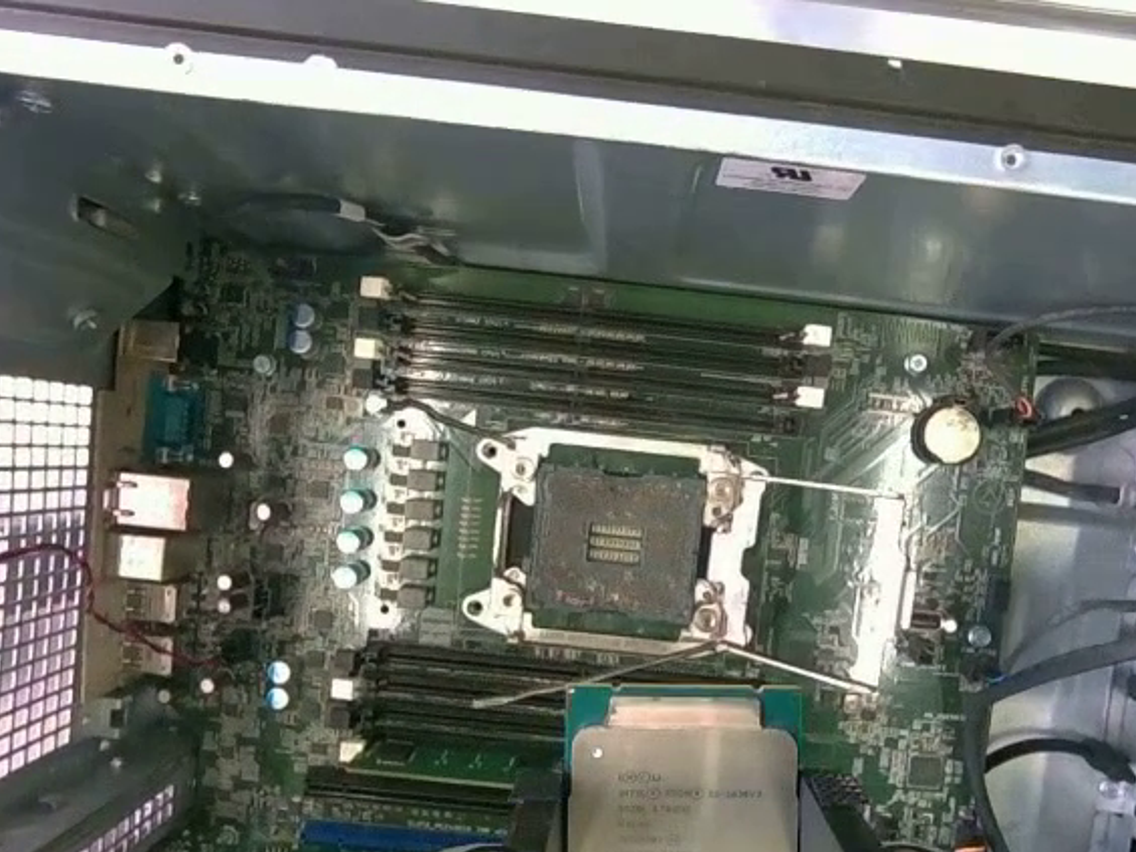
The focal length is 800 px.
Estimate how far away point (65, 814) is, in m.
0.23
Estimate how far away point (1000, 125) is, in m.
0.13
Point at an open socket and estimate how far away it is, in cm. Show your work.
Location: (613, 532)
Edge pixels: (496, 531), (743, 555)
Size in the image = √((743 − 496)² + (555 − 531)²) = 248 px
Physical size ≈ 8.7 cm
Distance from the camera = focal length × physical size ÷ size in the image = 800 × 8.7 ÷ 248 = 28.1 cm
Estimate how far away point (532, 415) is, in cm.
28.4
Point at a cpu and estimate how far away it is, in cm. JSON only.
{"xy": [677, 816], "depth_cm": 14.6}
